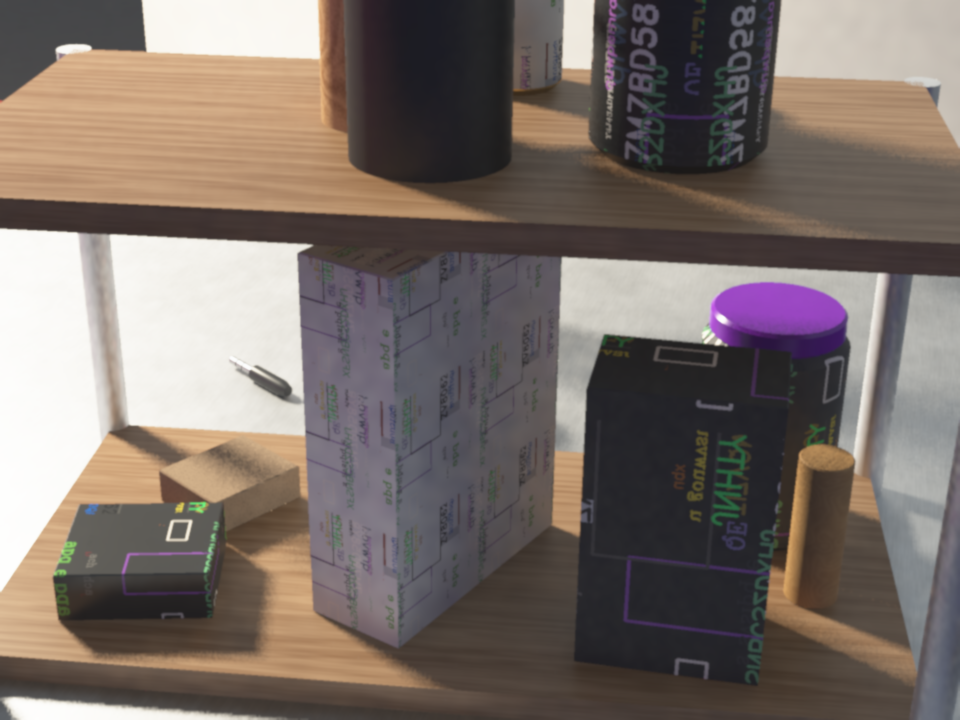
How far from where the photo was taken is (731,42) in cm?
69.5

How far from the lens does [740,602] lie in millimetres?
766

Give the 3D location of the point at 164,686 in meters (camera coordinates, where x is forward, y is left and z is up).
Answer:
(0.801, 0.165, -0.171)

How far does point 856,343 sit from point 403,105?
1.988ft

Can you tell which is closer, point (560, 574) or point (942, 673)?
point (942, 673)

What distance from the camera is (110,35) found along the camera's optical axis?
4.49 meters

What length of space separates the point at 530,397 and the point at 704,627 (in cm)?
16.5

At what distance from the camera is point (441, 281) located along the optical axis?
75.3cm

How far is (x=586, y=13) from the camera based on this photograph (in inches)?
64.10

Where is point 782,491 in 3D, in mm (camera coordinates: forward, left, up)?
(876, -173, -75)

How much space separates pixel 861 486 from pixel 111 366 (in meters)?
0.49

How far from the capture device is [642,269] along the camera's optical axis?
1.32 meters

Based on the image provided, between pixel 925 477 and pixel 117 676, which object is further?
pixel 925 477

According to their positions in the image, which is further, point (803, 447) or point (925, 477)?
point (925, 477)

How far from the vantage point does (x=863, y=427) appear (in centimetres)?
96.7

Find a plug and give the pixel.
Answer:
[263, 377]

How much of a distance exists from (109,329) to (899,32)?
92.3cm

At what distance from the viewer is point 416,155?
2.315ft
